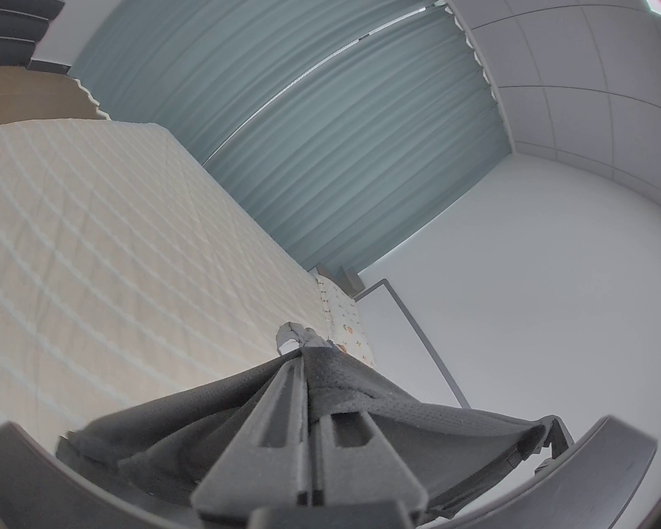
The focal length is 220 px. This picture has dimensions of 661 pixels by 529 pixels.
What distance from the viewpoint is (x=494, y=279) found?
1.29 m

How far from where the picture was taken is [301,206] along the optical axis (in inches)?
67.70

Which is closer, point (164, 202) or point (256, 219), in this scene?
point (164, 202)

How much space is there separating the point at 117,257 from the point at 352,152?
1.64 metres

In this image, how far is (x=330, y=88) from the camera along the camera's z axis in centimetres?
128.4

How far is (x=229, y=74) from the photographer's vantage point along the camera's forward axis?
1.07 metres

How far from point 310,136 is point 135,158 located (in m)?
1.19

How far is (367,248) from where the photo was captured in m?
2.08

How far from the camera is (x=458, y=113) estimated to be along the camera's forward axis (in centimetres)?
155.0

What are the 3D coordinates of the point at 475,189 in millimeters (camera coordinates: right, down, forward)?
(1490, -735, 1917)

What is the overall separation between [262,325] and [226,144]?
134.8 centimetres

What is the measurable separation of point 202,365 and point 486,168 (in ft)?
9.00

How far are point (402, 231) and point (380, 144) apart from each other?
86.1cm

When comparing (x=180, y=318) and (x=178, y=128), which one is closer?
(x=180, y=318)

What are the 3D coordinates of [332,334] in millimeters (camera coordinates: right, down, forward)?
(18, 407, 1230)

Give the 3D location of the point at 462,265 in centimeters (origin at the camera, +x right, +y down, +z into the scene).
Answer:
(101.6, 1.6, 153.2)

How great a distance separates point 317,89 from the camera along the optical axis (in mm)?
1269

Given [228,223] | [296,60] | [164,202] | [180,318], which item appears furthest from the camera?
[296,60]

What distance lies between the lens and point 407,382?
120.6 cm

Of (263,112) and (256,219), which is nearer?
(263,112)

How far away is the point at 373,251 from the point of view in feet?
6.95

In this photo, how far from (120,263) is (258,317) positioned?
49.1 centimetres

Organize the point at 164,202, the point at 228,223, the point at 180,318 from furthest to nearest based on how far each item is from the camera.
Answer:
the point at 228,223 > the point at 164,202 > the point at 180,318
